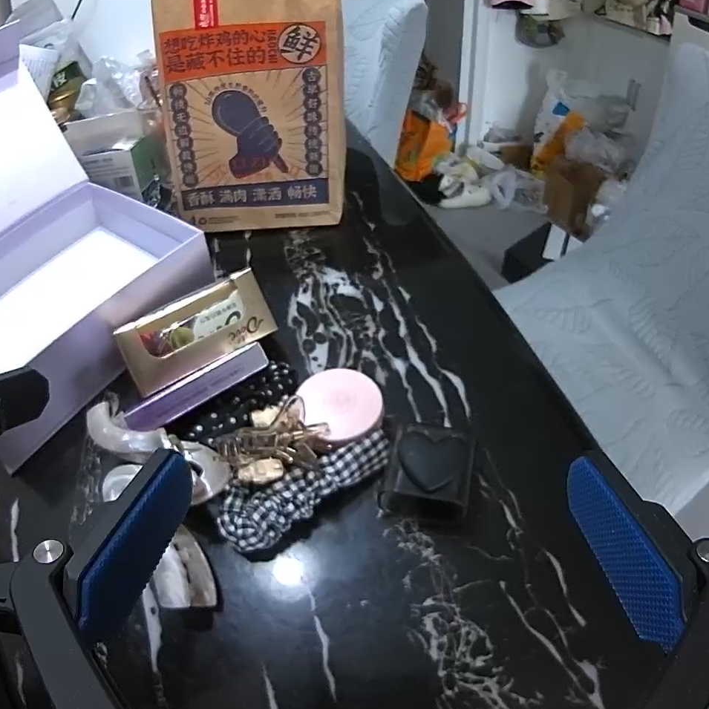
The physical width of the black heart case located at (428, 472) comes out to 42 mm.
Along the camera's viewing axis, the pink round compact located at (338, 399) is 254 mm out.
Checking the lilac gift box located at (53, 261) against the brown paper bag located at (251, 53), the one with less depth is the brown paper bag.
